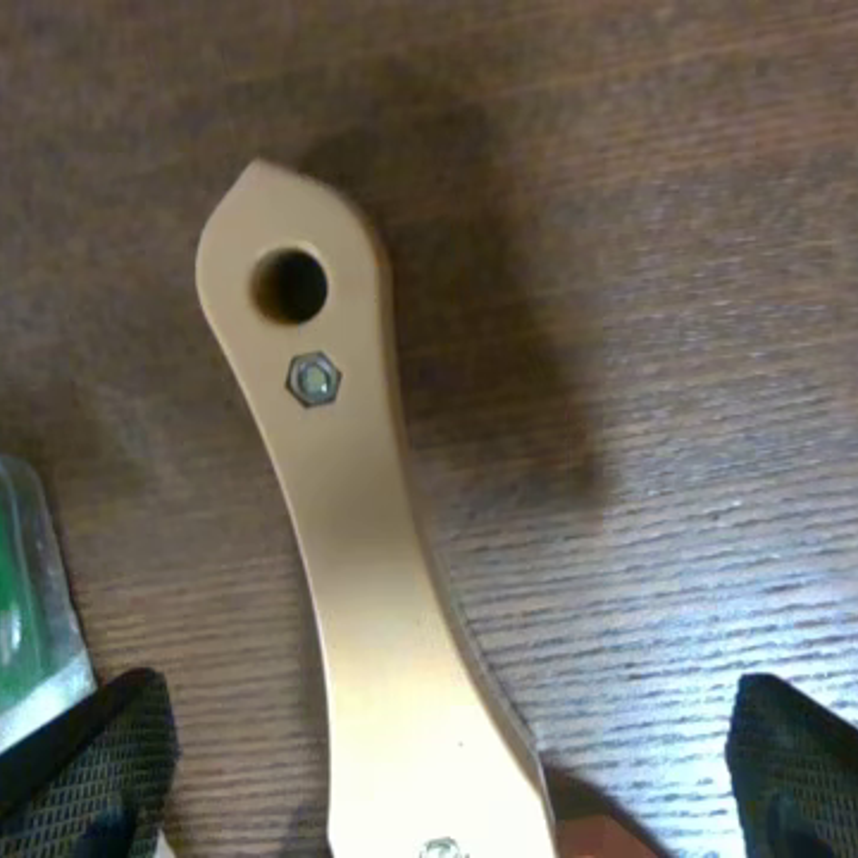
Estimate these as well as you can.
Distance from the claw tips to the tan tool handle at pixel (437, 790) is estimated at 2.8 cm.
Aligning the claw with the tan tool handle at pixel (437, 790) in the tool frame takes 0.1 cm left and 2.6 cm down.
